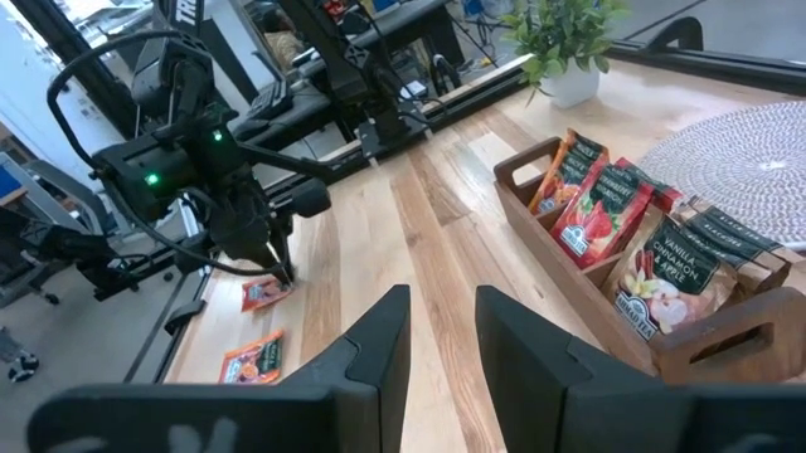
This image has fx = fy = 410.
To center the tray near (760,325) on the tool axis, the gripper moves 6.2 in right and 2.1 in down.
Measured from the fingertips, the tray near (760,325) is 7.0 in away.
